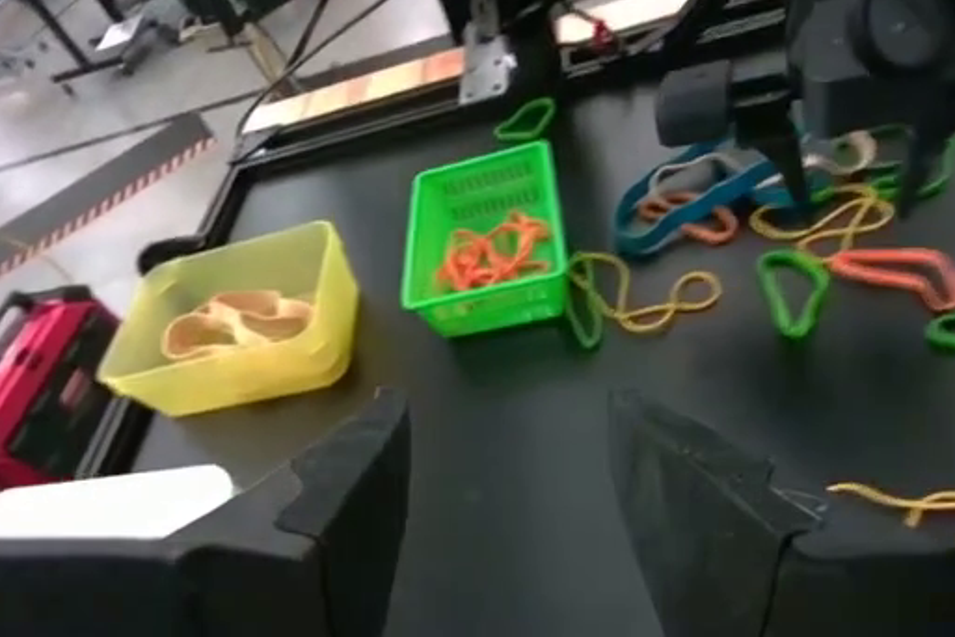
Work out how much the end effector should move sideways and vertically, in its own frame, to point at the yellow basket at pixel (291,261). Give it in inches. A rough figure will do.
It's 6 in to the left and 3 in down in the gripper's frame.
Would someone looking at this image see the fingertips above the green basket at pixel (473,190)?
No.
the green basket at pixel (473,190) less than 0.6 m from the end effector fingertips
yes
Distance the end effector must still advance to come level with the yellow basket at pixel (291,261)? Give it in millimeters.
400 mm or so.
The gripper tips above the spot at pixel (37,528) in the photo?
Yes.
